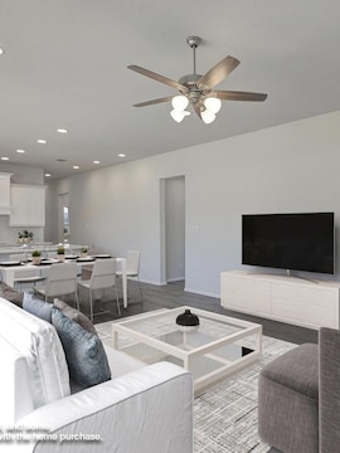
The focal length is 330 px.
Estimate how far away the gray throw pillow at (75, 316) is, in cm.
187.2
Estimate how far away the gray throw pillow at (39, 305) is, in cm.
193.2
